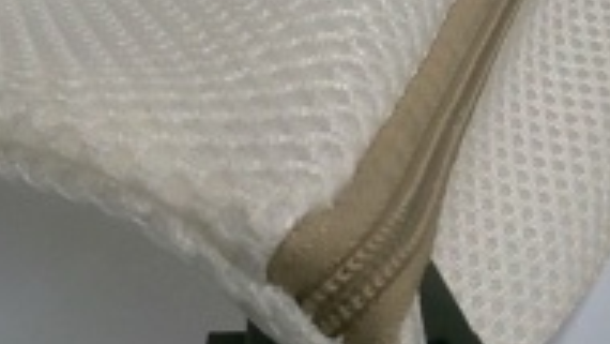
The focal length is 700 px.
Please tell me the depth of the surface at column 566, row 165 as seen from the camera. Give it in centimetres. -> It's roughly 16.1 cm from the lens.
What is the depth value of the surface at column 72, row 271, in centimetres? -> It's roughly 13.9 cm from the lens.
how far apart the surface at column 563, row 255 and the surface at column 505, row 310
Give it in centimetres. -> Estimated: 2.5 cm.
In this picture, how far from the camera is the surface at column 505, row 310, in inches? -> Depth: 5.2 in.
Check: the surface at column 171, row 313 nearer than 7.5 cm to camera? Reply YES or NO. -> NO
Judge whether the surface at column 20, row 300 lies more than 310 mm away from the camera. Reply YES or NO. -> NO
